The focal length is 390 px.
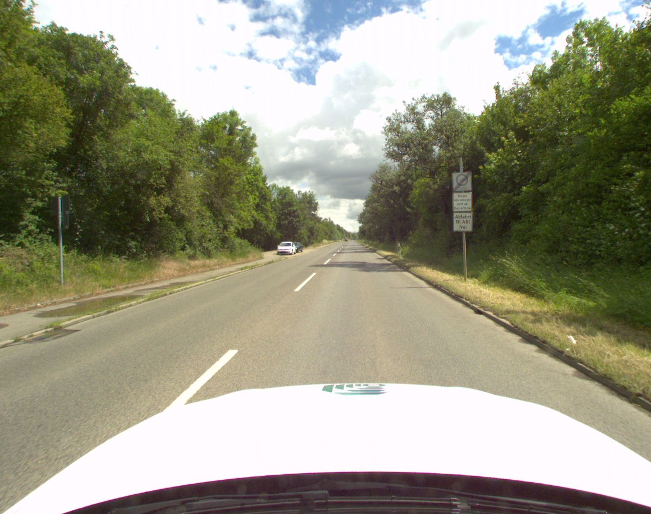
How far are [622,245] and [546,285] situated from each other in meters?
1.84

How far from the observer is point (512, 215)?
15553 millimetres

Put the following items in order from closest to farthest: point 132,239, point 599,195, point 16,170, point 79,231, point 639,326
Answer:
point 639,326
point 599,195
point 16,170
point 79,231
point 132,239

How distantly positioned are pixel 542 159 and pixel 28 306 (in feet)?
58.8

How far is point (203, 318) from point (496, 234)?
1453cm

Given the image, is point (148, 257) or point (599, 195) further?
point (148, 257)

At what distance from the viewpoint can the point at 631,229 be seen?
8555 millimetres

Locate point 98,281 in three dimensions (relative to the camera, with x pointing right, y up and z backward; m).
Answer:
(-7.92, -0.81, -14.17)

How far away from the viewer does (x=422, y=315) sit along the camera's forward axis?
753 cm

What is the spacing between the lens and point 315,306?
8780 millimetres

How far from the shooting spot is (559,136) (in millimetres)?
13823

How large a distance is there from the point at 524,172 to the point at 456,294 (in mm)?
10724

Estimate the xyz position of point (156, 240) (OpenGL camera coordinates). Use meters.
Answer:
(-8.70, 0.87, -20.60)

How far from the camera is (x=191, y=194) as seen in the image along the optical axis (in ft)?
64.7

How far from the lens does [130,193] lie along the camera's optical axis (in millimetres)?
18140

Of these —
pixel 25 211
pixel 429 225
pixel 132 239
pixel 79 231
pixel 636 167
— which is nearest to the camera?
pixel 636 167

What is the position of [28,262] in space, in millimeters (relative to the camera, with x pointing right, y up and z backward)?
(-9362, -151, -12927)

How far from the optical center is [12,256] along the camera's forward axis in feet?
42.5

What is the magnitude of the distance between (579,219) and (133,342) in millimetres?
11183

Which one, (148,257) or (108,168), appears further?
(148,257)

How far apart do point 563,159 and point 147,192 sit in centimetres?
1725

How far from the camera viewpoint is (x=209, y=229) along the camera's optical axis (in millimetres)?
24103

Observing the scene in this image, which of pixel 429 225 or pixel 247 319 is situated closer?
pixel 247 319
